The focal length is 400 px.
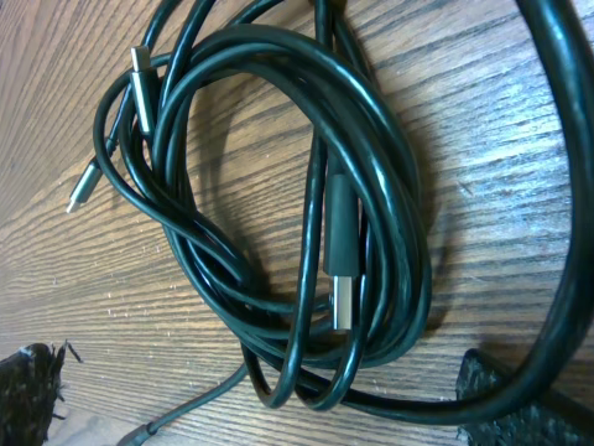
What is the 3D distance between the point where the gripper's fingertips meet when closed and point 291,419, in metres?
0.07

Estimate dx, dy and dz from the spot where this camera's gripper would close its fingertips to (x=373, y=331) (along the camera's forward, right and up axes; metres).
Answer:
(0.009, 0.027, 0.007)

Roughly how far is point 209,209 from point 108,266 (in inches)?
4.00

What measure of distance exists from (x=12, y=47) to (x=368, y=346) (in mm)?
335

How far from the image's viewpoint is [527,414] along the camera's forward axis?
0.07 meters

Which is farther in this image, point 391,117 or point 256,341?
point 256,341

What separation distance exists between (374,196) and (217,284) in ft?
0.24

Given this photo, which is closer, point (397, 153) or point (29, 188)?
point (397, 153)

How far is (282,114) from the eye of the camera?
139 millimetres

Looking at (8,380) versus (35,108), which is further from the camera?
(35,108)

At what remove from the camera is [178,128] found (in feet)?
0.44

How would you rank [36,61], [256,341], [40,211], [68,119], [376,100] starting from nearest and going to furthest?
[376,100] < [256,341] < [68,119] < [36,61] < [40,211]

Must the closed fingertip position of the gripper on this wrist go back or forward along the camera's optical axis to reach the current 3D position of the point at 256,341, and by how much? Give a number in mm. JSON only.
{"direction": "forward", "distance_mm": 39}

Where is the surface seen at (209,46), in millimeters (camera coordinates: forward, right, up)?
(117, -26, 52)

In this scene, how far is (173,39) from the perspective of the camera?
0.555 ft

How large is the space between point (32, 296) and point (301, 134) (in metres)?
0.30

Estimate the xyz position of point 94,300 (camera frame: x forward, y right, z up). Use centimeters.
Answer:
(24.6, -12.9, -4.9)

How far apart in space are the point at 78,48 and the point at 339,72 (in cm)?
19.7

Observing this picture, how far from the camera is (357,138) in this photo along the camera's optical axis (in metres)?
0.09

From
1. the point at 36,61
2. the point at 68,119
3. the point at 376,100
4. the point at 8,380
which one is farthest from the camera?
the point at 36,61

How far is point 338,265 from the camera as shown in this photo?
9.6cm

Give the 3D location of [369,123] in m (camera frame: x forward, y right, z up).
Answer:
(0.094, 0.017, 0.023)

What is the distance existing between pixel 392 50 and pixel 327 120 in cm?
3.7

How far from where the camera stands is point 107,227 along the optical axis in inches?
8.86

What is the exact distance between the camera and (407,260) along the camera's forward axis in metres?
0.09

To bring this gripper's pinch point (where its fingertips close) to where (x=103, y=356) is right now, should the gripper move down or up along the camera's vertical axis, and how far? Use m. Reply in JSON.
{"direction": "down", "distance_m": 0.051}

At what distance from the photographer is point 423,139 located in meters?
0.11
